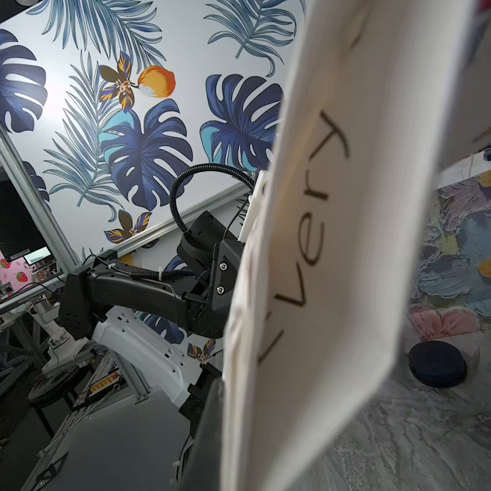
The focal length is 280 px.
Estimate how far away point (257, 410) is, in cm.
6.6
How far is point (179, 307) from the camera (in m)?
0.41
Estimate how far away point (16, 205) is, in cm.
80.2
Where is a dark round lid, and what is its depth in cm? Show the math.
Position in the image: (438, 366)
Edges: (437, 341), (437, 387)
Apparent size = 387 - 341 = 46 px
True size ~ 7.8 cm
Distance from the camera = focal length * true size / apparent size = 280 * 7.8 / 46 = 47.5 cm
